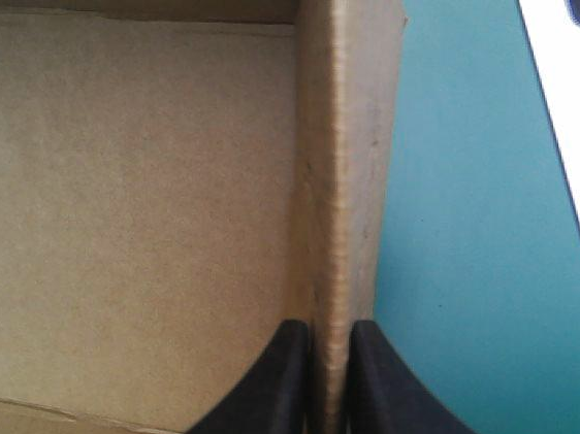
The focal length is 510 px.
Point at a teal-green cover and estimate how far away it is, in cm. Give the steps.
Pixel: (487, 306)
Edges: (377, 286), (579, 232)
Apparent size = √((579 − 377)² + (286 − 232)²) = 209 px
Physical size ≈ 10.6 cm
Depth = focal length × physical size ÷ apparent size = 510 × 10.6 ÷ 209 = 25.9 cm
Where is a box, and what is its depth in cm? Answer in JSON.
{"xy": [192, 148], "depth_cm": 18.4}
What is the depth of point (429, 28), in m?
0.258
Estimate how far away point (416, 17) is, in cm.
25.8
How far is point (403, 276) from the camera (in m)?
0.263
